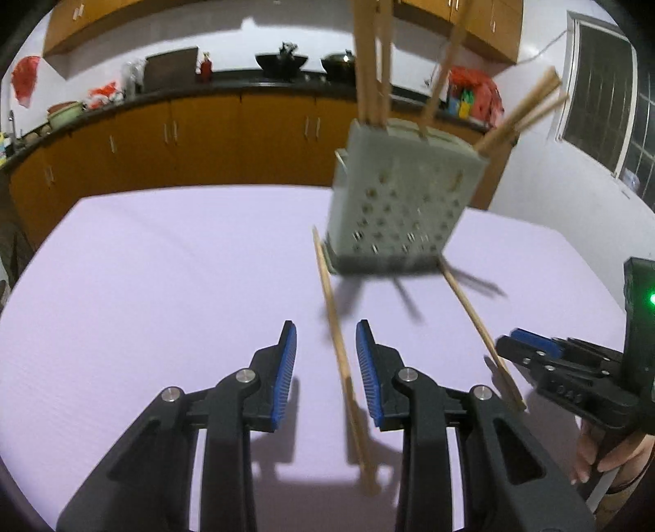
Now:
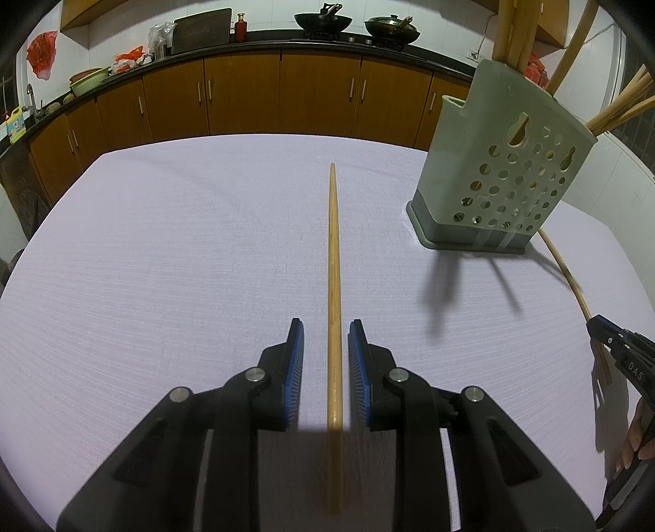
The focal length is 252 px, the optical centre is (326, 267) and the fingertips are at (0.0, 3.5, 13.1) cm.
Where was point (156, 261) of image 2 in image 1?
[133, 297]
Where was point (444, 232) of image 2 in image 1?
[345, 261]
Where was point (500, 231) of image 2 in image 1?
[400, 255]
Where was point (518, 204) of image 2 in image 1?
[411, 230]
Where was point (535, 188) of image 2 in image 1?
[425, 214]
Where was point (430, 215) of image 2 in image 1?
[332, 249]
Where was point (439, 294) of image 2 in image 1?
[339, 310]
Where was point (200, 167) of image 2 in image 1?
[166, 220]
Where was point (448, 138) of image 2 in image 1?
[339, 186]
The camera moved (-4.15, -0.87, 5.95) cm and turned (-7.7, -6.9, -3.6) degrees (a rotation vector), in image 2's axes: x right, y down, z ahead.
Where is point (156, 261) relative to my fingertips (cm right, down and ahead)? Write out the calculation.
Same point in image 1: (133, 297)
Lens distortion: too large to triangulate
Depth ≈ 15.2 cm
Right of the camera ≈ -12.3 cm
Down from the camera ≈ -0.4 cm
From the fingertips = (right, down, depth) − fingertips = (-12.3, -0.4, 15.2) − (0.0, 3.5, 13.1) = (-12.3, -3.9, 2.1) cm
Would the fingertips close on that exact spot? no
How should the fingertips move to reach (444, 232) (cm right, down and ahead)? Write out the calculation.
Same point in image 1: (345, 261)
Lens distortion: too large to triangulate
Depth ≈ 17.8 cm
Right of the camera ≈ 9.1 cm
Down from the camera ≈ -2.7 cm
From the fingertips = (right, down, depth) − fingertips = (9.1, -2.7, 17.8) − (0.0, 3.5, 13.1) = (9.1, -6.2, 4.7) cm
Would the fingertips close on that exact spot? no
